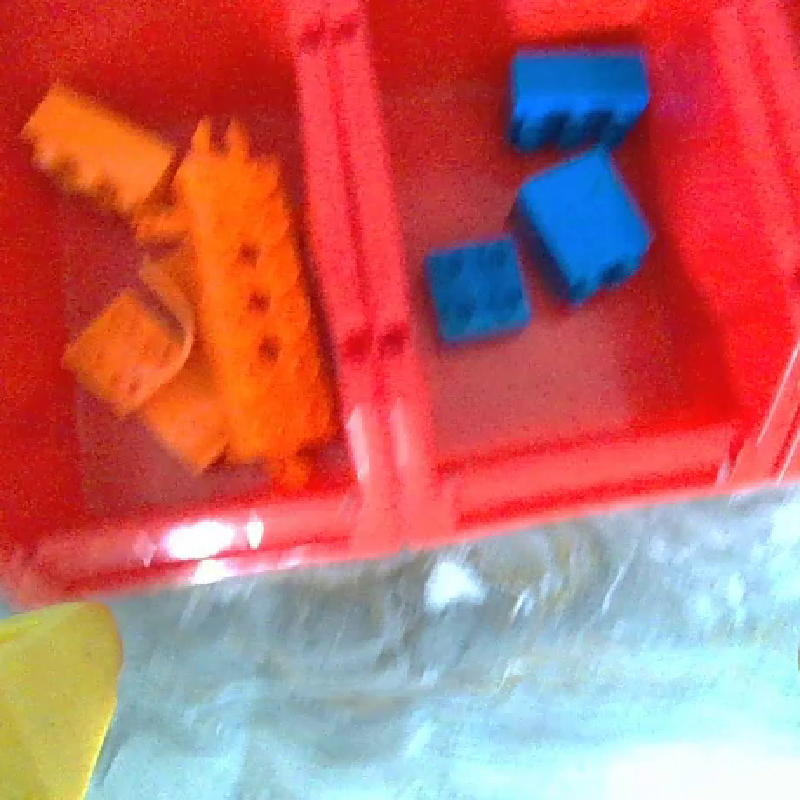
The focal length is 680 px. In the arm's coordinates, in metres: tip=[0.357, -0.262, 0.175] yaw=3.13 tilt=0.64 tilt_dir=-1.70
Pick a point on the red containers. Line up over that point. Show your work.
Red containers: pixel (350, 340)
Where the gripper would land: (418, 564)
Error right in the image ≈ -0.021 m
Error up in the image ≈ 0.062 m
Image right, in the arm's axes = (cos(yaw), sin(yaw)) = (cos(3.13), sin(3.13)) = (-1.000, 0.012)
Image up, in the arm's axes = (-sin(yaw), cos(yaw)) = (-0.012, -1.000)
Move = error right × image right + error up × image up = -0.021 × (-1.000, 0.012) + 0.062 × (-0.012, -1.000) = (0.020, -0.062) m
Goal = tip + move = (0.357, -0.262) + (0.020, -0.062) = (0.377, -0.324) m
Length of the move = √(0.020² + (-0.062)²) = 0.065 m
Lined up to begin with (within 0.02 m)? 0.065 ≥ 0.02, so no
